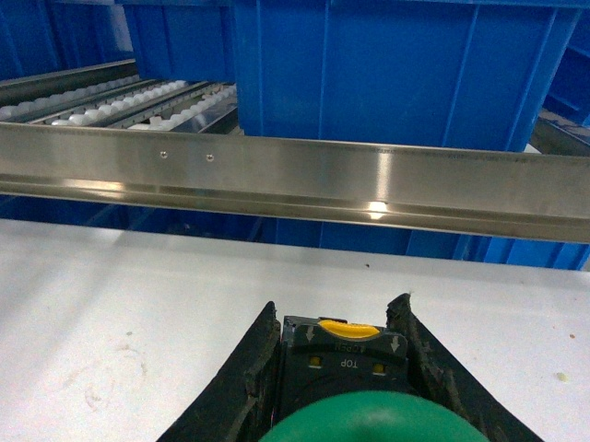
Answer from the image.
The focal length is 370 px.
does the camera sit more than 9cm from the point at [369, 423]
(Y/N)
N

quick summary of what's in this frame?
A black gripper is over a white surface, with a horizontal metal beam, blue panels and a roller conveyor behind it.

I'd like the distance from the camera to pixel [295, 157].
I'd estimate 40.2cm.

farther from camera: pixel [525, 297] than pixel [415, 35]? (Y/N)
Y

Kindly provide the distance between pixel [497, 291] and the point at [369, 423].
Best guess: 47.5cm.

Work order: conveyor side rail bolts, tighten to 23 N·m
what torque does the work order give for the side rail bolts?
It gives 23 N·m.

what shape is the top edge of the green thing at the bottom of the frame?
It's a smooth, rounded arc.

